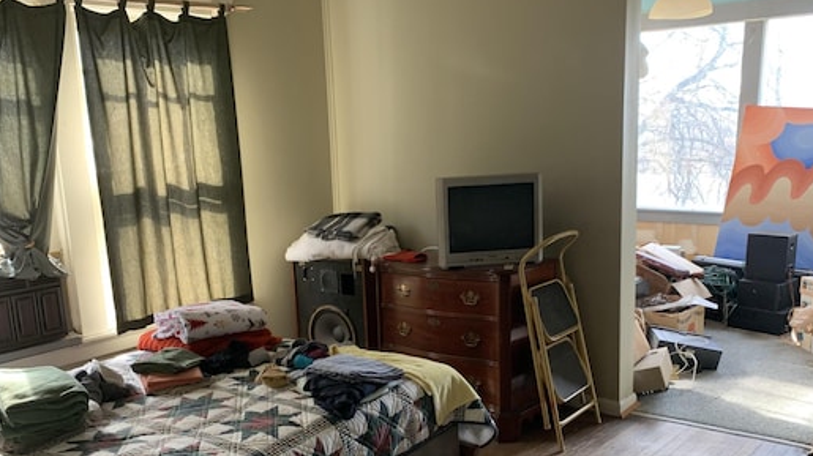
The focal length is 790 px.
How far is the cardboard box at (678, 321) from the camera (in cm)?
521.1
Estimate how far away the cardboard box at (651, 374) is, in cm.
439.1
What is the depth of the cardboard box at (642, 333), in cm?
455.1
